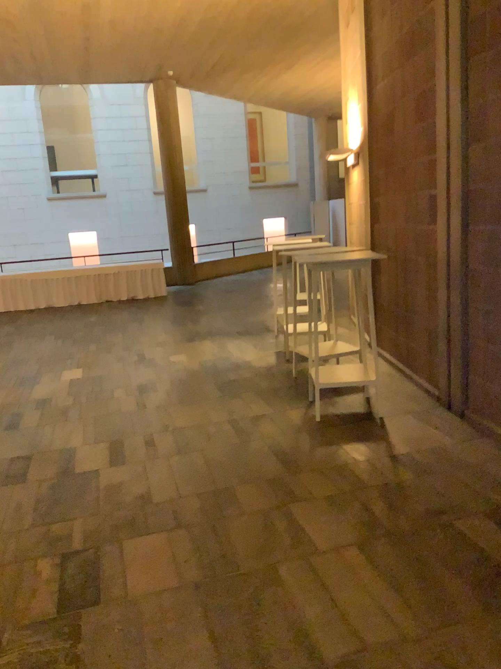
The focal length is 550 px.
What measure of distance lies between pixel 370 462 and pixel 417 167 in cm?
236

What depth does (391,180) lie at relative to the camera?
4.92 metres

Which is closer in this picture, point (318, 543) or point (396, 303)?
point (318, 543)

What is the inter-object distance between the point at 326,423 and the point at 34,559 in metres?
2.13

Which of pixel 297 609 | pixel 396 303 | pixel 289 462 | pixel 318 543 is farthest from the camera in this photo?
pixel 396 303

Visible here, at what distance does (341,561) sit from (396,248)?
10.3ft

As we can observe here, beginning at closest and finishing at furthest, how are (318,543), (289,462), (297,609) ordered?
1. (297,609)
2. (318,543)
3. (289,462)

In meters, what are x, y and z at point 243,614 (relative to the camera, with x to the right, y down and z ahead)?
(-0.03, 1.10, 2.13)

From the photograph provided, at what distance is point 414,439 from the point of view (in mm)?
3594

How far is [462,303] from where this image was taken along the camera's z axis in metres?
3.76

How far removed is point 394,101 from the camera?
473 centimetres

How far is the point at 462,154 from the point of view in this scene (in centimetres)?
360

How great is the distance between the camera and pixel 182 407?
180 inches

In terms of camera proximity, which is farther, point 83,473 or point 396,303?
point 396,303

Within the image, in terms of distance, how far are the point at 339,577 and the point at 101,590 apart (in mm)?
997

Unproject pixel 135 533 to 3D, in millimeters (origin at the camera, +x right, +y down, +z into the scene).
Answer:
(-562, 1016, 2736)

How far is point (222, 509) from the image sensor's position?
2908mm

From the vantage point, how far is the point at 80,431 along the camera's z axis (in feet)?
13.7

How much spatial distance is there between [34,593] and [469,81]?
143 inches

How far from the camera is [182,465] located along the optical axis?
3.48 metres

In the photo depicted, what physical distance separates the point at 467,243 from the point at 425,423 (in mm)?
1253

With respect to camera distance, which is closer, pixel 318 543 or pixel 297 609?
pixel 297 609

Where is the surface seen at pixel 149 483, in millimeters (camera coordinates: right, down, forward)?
(-591, 917, 3254)
